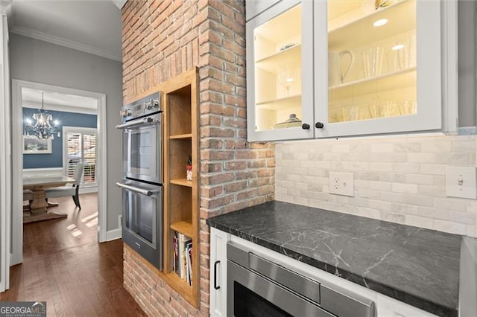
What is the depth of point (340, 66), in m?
1.112
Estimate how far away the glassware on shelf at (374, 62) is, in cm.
104.6
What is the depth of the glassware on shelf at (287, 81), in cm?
139.1
